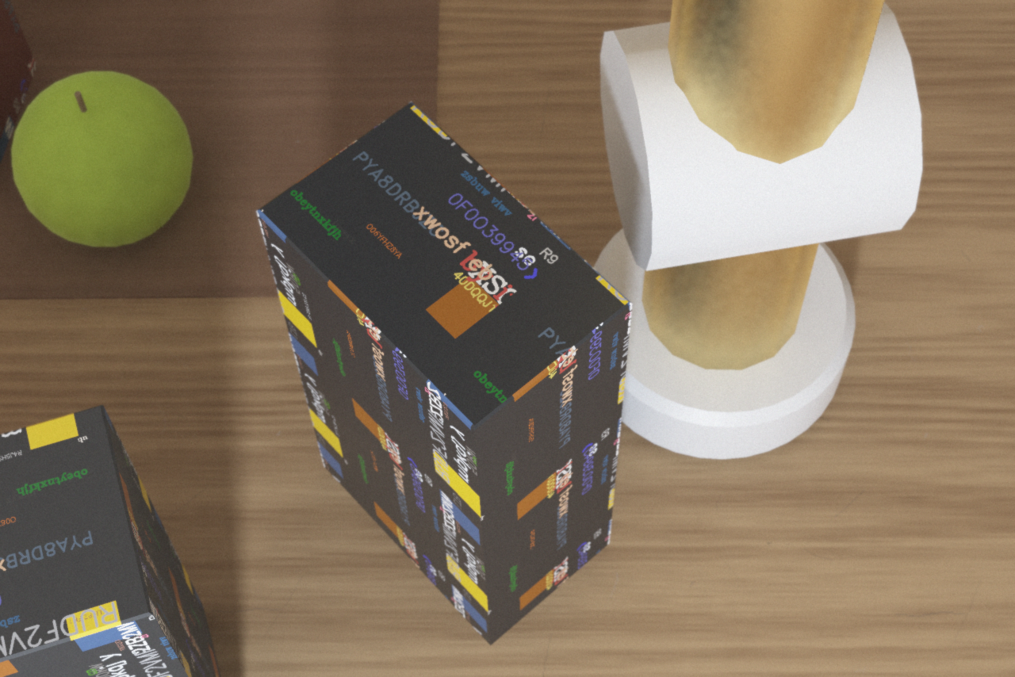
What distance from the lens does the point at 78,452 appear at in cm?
46.2

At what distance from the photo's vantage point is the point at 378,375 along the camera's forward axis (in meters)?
0.491

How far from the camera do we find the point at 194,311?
67.3 cm

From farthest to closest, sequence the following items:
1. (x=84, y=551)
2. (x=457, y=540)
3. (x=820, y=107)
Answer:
1. (x=457, y=540)
2. (x=820, y=107)
3. (x=84, y=551)

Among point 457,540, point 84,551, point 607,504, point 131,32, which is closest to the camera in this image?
point 84,551

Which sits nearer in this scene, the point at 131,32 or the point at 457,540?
the point at 457,540

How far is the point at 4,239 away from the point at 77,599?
0.289m

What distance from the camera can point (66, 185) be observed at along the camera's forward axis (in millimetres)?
638

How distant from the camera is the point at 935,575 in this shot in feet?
2.009

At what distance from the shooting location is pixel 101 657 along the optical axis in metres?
0.452

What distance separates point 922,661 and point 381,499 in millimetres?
202

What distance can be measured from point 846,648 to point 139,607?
27.4cm

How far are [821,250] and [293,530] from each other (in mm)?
228

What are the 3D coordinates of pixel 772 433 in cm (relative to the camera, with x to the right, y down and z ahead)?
(9.9, 3.5, 62.0)

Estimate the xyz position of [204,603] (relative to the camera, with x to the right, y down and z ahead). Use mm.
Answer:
(-111, 97, 612)

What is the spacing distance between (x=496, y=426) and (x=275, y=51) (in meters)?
0.332

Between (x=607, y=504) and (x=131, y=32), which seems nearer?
(x=607, y=504)

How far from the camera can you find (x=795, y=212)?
51.3cm

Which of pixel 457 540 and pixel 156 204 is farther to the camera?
pixel 156 204

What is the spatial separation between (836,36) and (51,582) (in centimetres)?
25.8

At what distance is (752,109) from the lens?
18.90 inches

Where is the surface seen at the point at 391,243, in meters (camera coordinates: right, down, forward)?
(-0.033, -0.027, 0.478)

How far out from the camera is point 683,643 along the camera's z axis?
0.601 m
